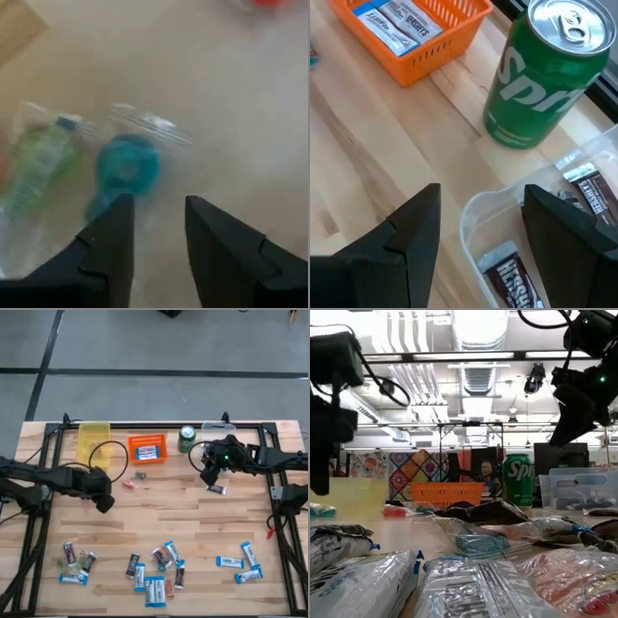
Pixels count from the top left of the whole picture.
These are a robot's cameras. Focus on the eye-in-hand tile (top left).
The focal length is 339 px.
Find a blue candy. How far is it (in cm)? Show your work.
Position in the image: (127, 166)
Edges: (95, 175), (153, 186)
Size in pixels = √((153 − 95)² + (186 − 175)²) = 59 px
Physical size ≈ 2.5 cm
Distance = focal length × physical size / size in pixels = 339 × 2.5 / 59 = 14.4 cm
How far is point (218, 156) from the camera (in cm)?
14.3
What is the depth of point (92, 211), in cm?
14.5
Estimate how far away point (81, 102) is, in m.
0.147
